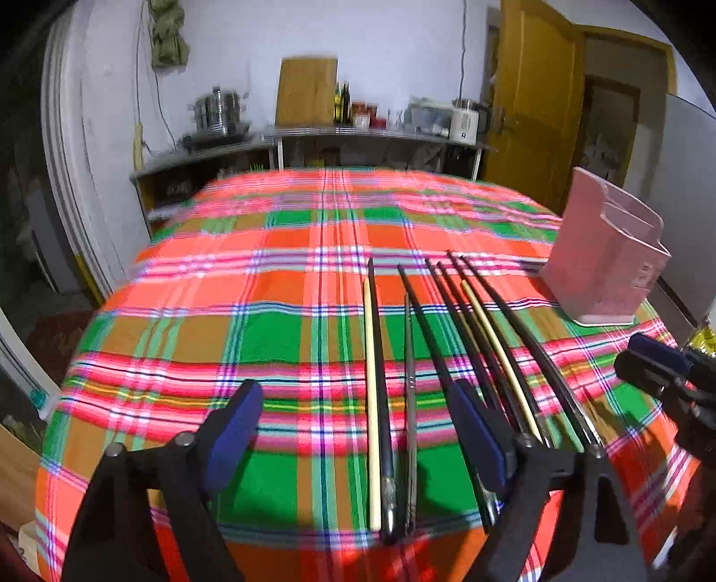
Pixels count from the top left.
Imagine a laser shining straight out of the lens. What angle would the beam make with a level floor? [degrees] 40
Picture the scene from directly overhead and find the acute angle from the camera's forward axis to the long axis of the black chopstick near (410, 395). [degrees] 0
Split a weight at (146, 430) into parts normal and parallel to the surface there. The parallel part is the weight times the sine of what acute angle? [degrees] 0
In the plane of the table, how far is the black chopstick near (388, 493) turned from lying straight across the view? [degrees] 86
